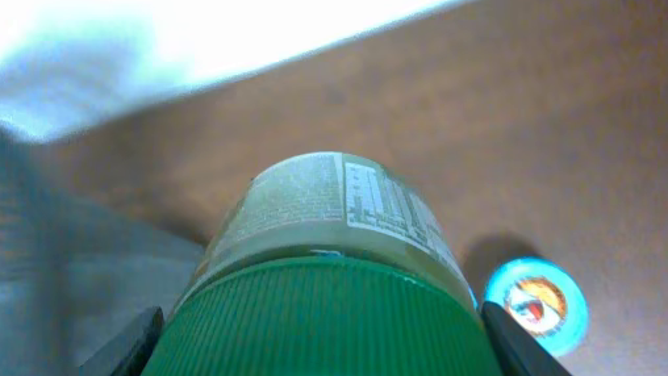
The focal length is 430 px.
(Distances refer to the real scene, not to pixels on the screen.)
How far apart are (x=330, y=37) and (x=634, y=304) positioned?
1.232 feet

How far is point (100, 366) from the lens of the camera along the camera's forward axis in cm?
6.5

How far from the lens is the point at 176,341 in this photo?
6.7 cm

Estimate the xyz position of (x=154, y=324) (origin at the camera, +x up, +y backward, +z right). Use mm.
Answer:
(-25, -78, -33)

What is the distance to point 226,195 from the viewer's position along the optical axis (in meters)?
0.46

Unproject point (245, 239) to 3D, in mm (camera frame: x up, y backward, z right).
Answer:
(-10, -82, -17)

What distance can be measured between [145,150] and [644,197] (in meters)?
0.51

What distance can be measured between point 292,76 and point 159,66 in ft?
0.46

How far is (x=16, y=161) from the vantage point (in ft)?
0.62

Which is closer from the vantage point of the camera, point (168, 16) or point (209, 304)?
point (209, 304)

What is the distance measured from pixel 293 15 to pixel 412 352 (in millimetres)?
399

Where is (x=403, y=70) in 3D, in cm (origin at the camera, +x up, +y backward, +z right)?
(12.3, -44.4, 7.2)

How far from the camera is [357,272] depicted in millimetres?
70

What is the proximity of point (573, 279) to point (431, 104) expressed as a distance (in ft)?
0.67

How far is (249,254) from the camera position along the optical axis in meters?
0.08

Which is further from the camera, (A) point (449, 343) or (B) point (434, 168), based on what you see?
(B) point (434, 168)

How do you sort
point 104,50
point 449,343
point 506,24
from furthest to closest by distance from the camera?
1. point 506,24
2. point 104,50
3. point 449,343

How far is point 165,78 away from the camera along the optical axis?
18.28 inches

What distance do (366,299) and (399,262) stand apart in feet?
0.04

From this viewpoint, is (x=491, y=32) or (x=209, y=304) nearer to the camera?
(x=209, y=304)

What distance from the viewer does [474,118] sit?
16.55 inches

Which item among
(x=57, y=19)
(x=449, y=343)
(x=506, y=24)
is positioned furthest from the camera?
(x=506, y=24)

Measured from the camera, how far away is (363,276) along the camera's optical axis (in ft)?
0.23
